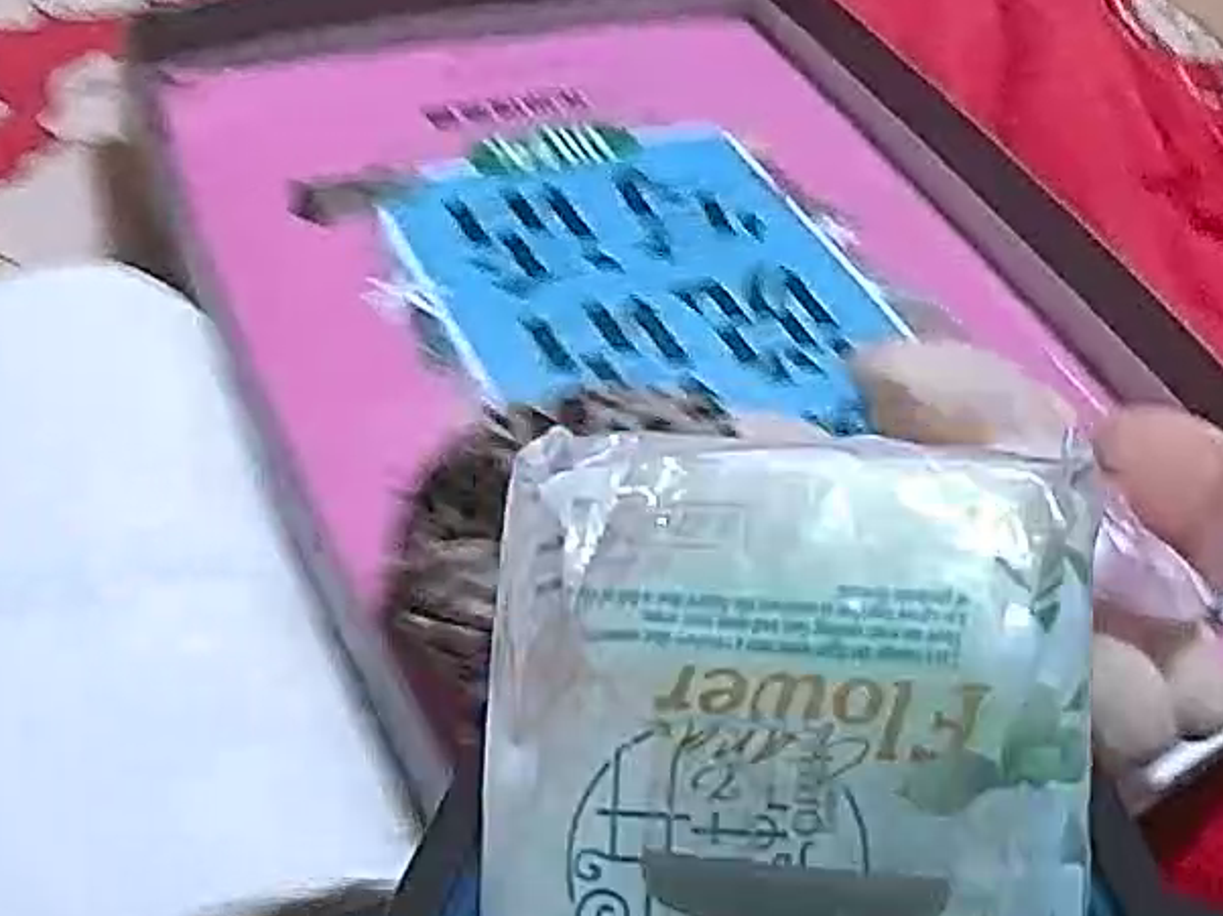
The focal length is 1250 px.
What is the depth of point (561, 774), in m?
0.100
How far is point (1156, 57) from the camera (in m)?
0.484
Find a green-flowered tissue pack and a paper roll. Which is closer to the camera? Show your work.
Green-flowered tissue pack: at (783, 693), depth ≈ 10.1 cm
Paper roll: at (94, 748), depth ≈ 13.3 cm
Depths: 10.1 < 13.3
Closer: green-flowered tissue pack
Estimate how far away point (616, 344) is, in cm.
30.0
